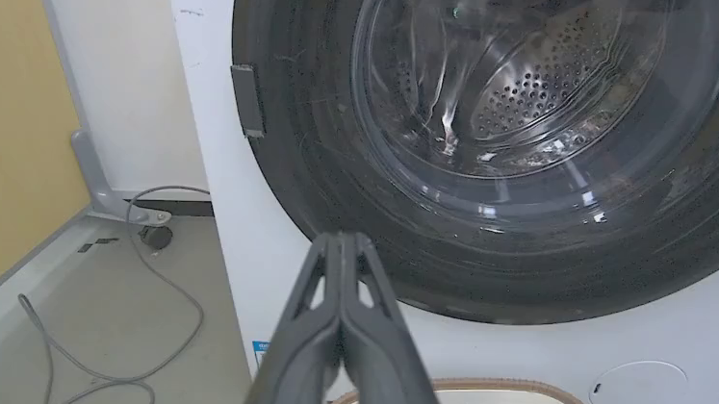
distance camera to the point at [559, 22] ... 0.428 m
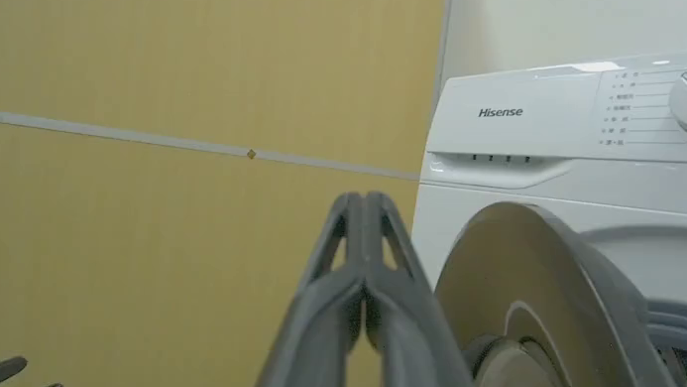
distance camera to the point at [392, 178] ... 1.286 m
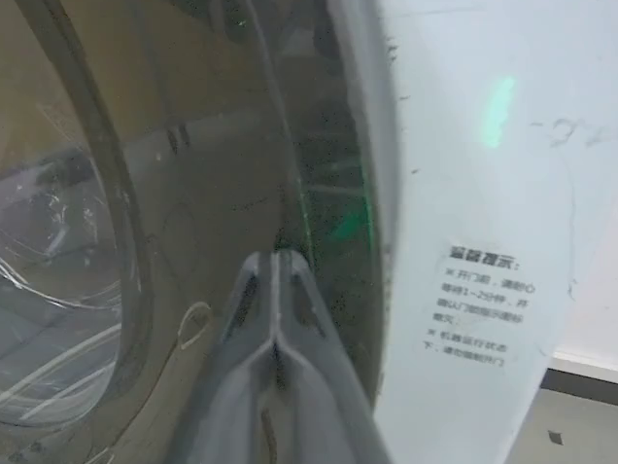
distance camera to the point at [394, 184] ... 0.167 m
